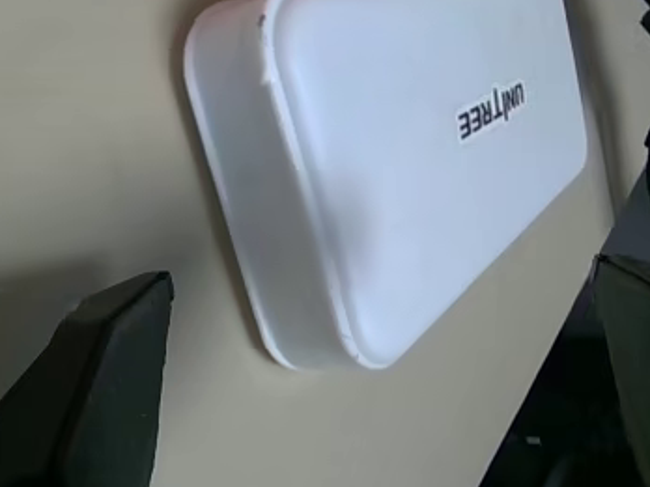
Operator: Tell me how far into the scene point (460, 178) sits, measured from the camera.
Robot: roughly 209 mm
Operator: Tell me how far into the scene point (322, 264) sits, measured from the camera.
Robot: roughly 161 mm
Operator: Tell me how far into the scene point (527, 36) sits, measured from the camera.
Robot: roughly 262 mm
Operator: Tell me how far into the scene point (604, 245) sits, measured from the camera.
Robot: roughly 431 mm
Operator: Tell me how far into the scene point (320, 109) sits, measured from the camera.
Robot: roughly 156 mm
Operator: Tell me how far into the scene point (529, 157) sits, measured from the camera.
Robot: roughly 258 mm
